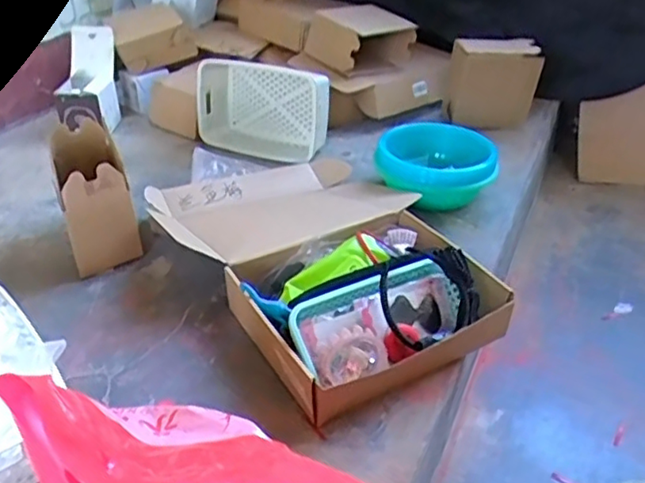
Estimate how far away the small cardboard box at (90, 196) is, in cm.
106.8
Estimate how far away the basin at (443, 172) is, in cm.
123.5
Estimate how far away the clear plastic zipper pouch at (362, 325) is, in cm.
82.0
